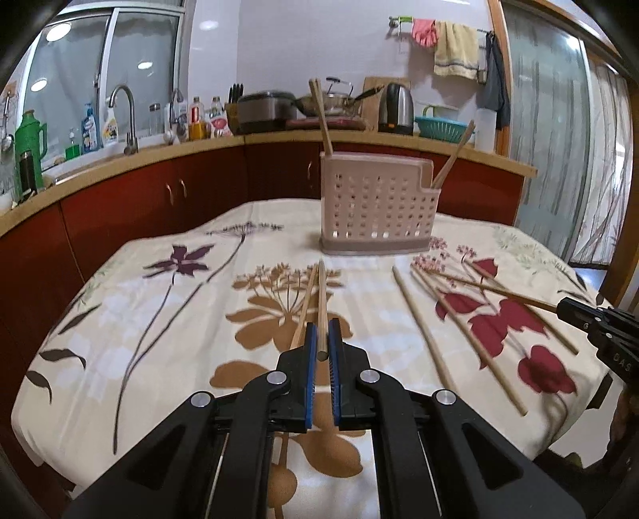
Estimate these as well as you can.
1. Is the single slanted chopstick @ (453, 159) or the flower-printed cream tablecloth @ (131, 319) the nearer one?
the flower-printed cream tablecloth
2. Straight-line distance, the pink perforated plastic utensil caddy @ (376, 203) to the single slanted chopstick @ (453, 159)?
about 15.4 cm
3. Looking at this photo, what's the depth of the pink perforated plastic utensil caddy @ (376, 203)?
about 32.8 cm
